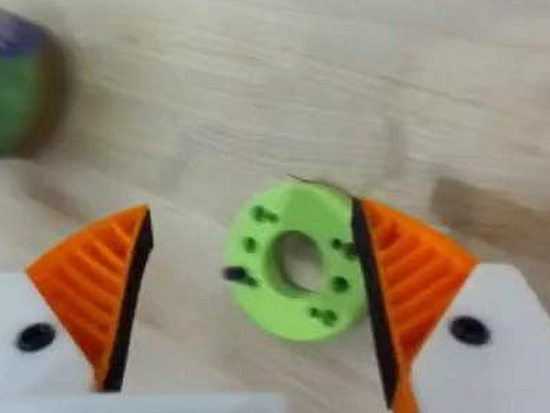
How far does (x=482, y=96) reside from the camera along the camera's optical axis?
256mm

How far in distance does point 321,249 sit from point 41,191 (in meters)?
0.264

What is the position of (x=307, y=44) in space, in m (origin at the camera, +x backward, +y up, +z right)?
(-0.300, 0.094, 0.018)

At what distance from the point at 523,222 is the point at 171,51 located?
0.241 metres

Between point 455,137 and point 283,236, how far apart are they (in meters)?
0.107

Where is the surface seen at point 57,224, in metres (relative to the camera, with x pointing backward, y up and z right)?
(-0.410, -0.014, -0.178)

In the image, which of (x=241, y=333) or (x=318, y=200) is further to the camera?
(x=241, y=333)

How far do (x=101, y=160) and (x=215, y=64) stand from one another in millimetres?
122

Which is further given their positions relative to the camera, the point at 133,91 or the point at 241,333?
the point at 133,91

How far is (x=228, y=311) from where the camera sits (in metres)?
0.331

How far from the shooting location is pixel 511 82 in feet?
0.819

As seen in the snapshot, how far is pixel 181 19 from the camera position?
346mm

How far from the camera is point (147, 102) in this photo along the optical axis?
362 mm

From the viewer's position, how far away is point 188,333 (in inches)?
13.67

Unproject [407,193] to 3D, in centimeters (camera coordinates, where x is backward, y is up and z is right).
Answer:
(-27.5, 0.7, 6.9)

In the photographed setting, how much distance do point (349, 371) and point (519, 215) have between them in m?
0.122

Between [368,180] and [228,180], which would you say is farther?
[228,180]

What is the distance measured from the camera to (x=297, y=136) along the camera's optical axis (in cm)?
30.5

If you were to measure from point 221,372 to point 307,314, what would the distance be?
0.089 metres

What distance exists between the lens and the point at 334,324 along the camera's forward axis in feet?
0.911

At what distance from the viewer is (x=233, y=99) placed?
0.326 meters

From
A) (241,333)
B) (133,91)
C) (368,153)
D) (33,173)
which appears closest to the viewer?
(368,153)

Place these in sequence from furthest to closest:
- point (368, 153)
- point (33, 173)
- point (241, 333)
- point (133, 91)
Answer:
1. point (33, 173)
2. point (133, 91)
3. point (241, 333)
4. point (368, 153)
